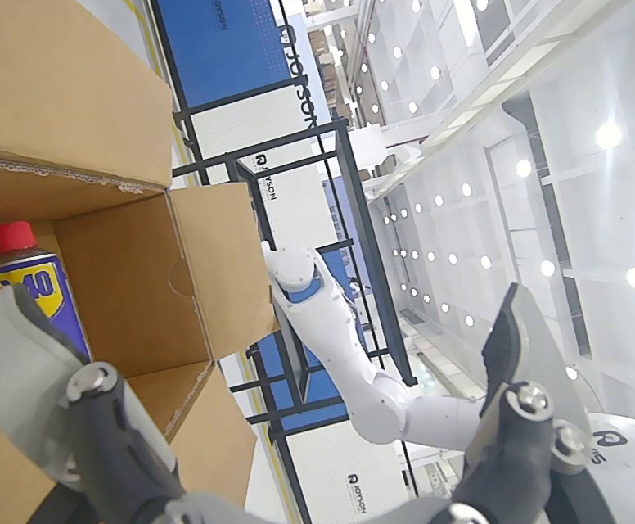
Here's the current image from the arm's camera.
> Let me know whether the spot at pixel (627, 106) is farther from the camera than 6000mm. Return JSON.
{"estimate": false}
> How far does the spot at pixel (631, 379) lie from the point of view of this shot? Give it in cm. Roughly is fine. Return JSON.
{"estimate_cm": 452}
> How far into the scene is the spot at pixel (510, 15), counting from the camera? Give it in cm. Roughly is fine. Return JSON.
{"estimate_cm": 477}
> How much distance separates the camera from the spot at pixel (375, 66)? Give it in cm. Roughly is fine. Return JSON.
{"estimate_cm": 642}
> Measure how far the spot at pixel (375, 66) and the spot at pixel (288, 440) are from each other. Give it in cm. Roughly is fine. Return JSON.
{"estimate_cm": 578}
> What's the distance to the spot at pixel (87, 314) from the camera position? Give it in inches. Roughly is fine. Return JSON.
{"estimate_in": 19}
